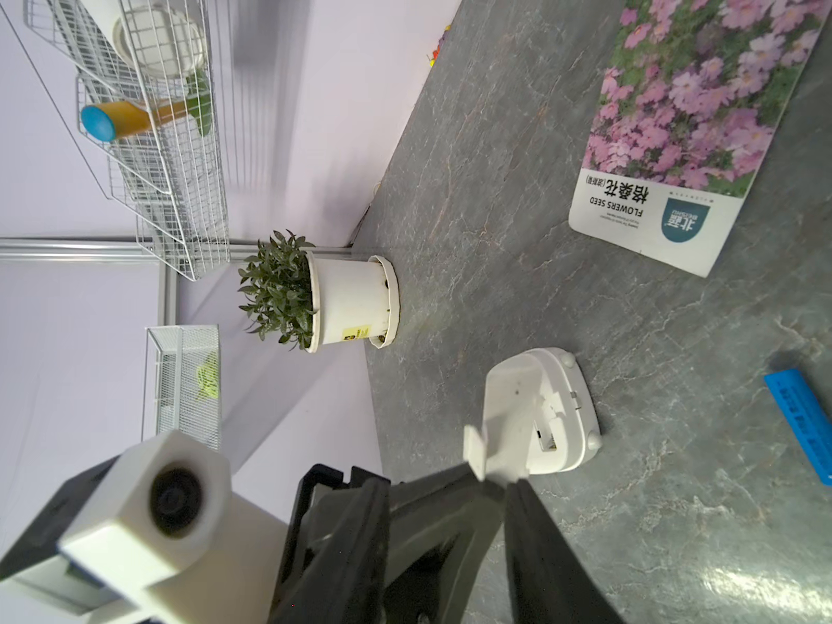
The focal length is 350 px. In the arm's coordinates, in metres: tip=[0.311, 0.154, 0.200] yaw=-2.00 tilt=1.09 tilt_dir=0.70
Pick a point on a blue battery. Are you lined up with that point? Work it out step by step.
Blue battery: pixel (810, 427)
Spot straight below the gripper: (751, 392)
Error right in the image ~ 0.026 m
Error up in the image ~ -0.007 m
Image right, in the arm's axes = (cos(yaw), sin(yaw)) = (cos(-2.00), sin(-2.00)) = (-0.416, -0.909)
Image up, in the arm's axes = (-sin(yaw), cos(yaw)) = (0.909, -0.416)
Move = error right * image right + error up * image up = 0.026 * (-0.416, -0.909) + (-0.007) * (0.909, -0.416) = (-0.017, -0.021) m
Target = tip + move = (0.311, 0.154) + (-0.017, -0.021) = (0.294, 0.133) m
Distance to move = sqrt((-0.017)**2 + (-0.021)**2) = 0.027 m
Lined up (within 0.02 m)? 0.027 >= 0.02, so no
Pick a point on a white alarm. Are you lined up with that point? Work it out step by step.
White alarm: pixel (563, 411)
Spot straight below the gripper: (751, 392)
Error right in the image ~ -0.097 m
Error up in the image ~ -0.036 m
Image right, in the arm's axes = (cos(yaw), sin(yaw)) = (cos(-2.00), sin(-2.00)) = (-0.416, -0.909)
Image up, in the arm's axes = (-sin(yaw), cos(yaw)) = (0.909, -0.416)
Move = error right * image right + error up * image up = -0.097 * (-0.416, -0.909) + (-0.036) * (0.909, -0.416) = (0.008, 0.103) m
Target = tip + move = (0.311, 0.154) + (0.008, 0.103) = (0.319, 0.257) m
Distance to move = sqrt(0.008**2 + 0.103**2) = 0.103 m
Lined up (within 0.02 m)? 0.103 >= 0.02, so no
